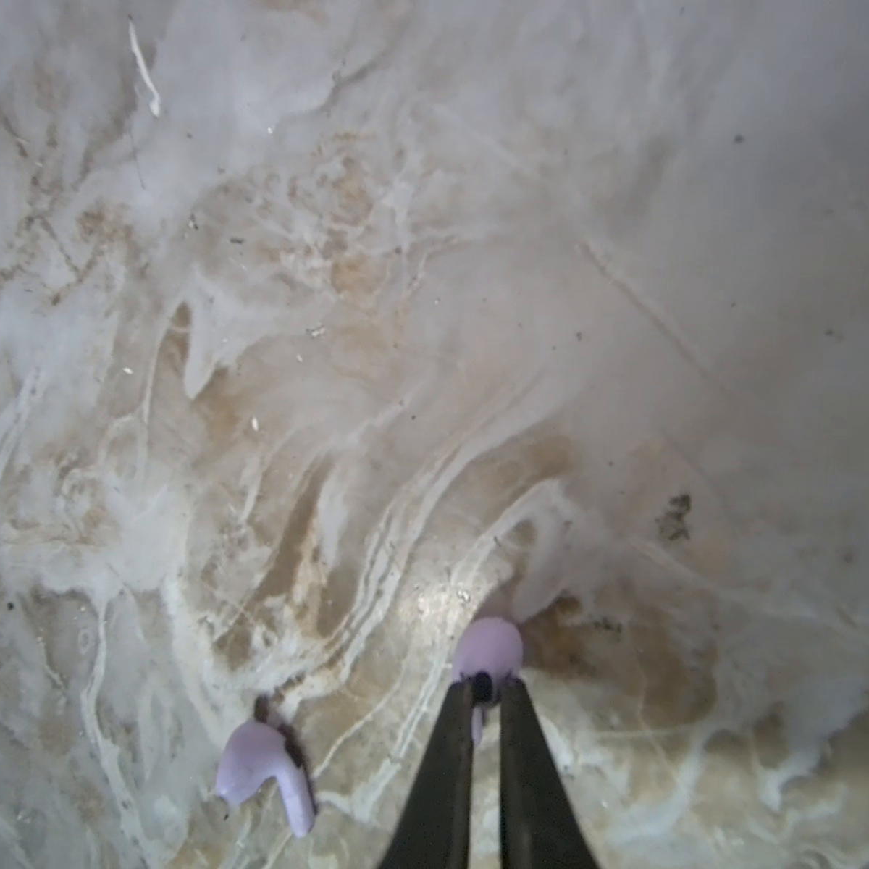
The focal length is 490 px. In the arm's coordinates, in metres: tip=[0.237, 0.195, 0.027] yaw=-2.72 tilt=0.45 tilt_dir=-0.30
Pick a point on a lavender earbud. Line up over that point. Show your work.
Lavender earbud: pixel (486, 649)
Going straight down, the gripper lands at: (501, 670)
Offset right in the picture ≈ -0.003 m
Offset up in the picture ≈ 0.007 m
Picture right, in the arm's axes = (cos(yaw), sin(yaw)) = (cos(-2.72), sin(-2.72)) = (-0.912, -0.409)
Picture up, in the arm's axes = (-sin(yaw), cos(yaw)) = (0.409, -0.912)
Move = offset right * picture right + offset up * picture up = -0.003 * (-0.912, -0.409) + 0.007 * (0.409, -0.912) = (0.006, -0.005) m
New position = tip + move = (0.237, 0.195) + (0.006, -0.005) = (0.243, 0.190) m
Distance to move = sqrt(0.006^2 + (-0.005)^2) = 0.008 m
Lined up before the move (within 0.02 m)? 0.008 < 0.02, so yes
